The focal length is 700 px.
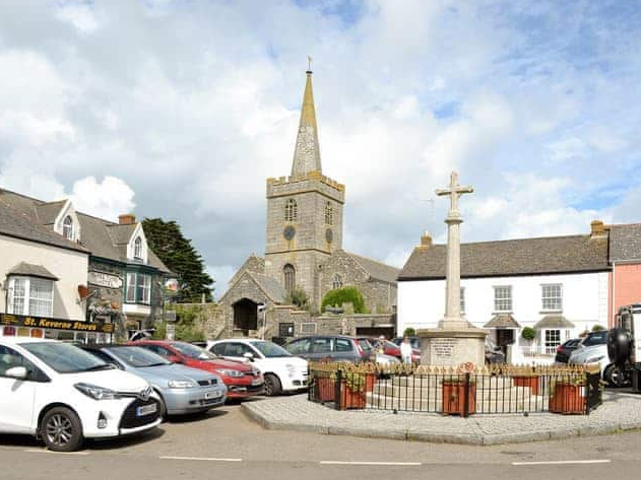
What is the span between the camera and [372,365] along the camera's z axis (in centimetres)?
1472

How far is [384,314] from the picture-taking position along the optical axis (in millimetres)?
48799

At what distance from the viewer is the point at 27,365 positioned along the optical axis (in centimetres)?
1032

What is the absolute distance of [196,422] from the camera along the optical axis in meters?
13.1

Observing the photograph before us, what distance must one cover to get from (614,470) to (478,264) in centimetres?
3670

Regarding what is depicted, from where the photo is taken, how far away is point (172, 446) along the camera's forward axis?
10456 mm

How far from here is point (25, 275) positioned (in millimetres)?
29917

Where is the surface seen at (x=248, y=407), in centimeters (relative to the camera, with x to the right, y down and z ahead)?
(-145, 336, 1396)

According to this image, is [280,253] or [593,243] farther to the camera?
[280,253]

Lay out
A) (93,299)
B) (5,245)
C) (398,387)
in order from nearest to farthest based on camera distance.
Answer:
1. (398,387)
2. (5,245)
3. (93,299)

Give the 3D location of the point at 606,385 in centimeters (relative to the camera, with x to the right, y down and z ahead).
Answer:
(823, 417, 1998)

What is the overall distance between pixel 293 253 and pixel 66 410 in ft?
199

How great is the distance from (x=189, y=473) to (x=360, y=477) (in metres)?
2.04

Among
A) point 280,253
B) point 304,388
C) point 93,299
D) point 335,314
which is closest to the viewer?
point 304,388

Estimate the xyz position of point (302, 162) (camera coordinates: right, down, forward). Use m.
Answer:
(-1.91, -8.04, 72.57)

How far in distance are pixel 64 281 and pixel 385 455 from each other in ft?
87.8

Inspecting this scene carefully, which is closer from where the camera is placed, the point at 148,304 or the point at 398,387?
the point at 398,387

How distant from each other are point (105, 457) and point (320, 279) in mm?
59877

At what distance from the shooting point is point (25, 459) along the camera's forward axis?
918 centimetres

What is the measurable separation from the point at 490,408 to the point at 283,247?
192 ft

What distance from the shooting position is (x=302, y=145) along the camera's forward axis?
72.6 metres

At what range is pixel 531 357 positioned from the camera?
132 ft

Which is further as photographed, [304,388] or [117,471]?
[304,388]
